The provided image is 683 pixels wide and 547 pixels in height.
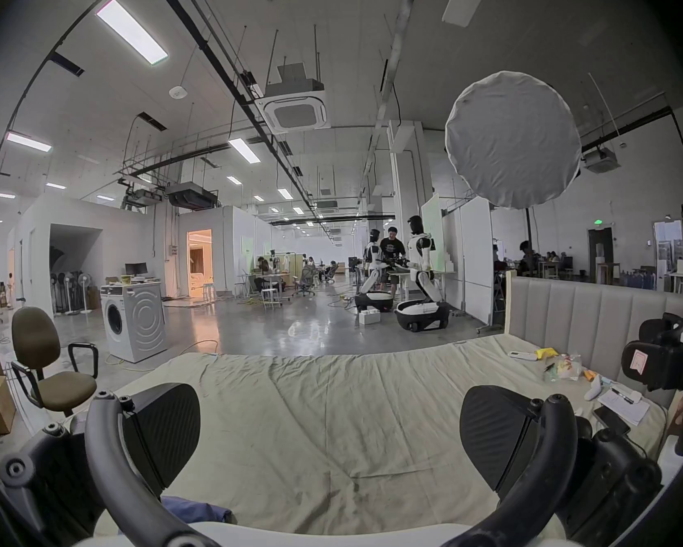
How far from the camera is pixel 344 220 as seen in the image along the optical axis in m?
7.639

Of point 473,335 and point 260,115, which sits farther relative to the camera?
point 260,115

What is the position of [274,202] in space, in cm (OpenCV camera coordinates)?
(-241.5, -258.3, 793.2)

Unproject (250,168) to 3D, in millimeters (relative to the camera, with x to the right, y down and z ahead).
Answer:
(-3029, -3518, 6895)

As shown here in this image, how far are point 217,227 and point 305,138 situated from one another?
159.11 inches

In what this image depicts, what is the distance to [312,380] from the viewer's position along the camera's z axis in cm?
89.6

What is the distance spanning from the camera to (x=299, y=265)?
722.6 cm

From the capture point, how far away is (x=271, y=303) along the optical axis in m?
5.373

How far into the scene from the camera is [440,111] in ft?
16.322

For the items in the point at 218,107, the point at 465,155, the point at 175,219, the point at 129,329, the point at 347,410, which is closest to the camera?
the point at 347,410

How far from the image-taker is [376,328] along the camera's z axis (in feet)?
10.969

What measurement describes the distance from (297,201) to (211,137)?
3.714 meters

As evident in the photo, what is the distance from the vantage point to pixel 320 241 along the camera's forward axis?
769.3 centimetres

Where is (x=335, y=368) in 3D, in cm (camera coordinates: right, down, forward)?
(-2.3, 43.5, 100.6)

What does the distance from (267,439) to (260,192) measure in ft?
27.878

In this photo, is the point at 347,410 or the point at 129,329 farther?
the point at 129,329

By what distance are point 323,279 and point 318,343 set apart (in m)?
4.561

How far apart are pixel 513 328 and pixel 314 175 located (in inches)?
328.17

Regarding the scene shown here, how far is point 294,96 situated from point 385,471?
3.677 meters

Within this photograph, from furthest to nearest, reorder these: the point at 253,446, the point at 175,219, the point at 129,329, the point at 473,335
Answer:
the point at 175,219, the point at 473,335, the point at 129,329, the point at 253,446

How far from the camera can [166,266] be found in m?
5.996

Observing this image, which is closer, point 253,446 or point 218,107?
point 253,446

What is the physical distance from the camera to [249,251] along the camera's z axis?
743.6 centimetres
